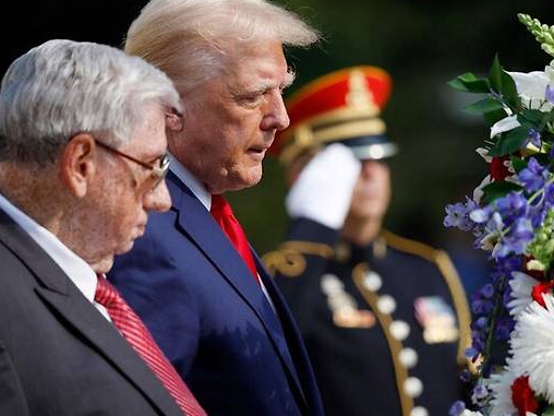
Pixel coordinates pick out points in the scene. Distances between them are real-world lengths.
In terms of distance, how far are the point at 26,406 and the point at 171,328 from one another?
1277 mm

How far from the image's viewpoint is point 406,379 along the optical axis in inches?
461

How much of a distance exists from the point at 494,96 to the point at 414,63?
15.8 metres

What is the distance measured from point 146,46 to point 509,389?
1517 mm

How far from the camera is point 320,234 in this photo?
12257mm

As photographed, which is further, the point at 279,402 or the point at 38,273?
the point at 279,402

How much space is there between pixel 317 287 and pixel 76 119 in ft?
20.3

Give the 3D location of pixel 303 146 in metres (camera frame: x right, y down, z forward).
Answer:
(0.12, -0.26, 13.06)

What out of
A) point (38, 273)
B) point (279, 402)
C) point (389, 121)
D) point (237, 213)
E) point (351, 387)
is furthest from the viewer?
point (389, 121)

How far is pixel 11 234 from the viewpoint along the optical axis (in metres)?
5.70

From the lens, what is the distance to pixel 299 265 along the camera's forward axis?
11835mm

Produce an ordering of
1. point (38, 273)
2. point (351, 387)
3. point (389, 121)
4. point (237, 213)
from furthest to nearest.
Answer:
point (389, 121)
point (237, 213)
point (351, 387)
point (38, 273)

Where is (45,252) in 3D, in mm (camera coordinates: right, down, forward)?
(-440, 85, 5769)

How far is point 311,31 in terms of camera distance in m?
7.61

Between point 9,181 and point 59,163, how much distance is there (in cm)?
14

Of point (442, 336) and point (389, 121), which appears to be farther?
point (389, 121)

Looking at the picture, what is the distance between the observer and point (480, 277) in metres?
19.1

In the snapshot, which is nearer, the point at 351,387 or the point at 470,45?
the point at 351,387

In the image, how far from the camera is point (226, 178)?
7232 mm

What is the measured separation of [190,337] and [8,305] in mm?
1237

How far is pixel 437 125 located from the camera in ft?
76.9

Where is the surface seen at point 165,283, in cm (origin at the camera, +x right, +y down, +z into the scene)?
(-25, 17, 677)

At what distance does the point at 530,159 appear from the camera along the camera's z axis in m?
6.21
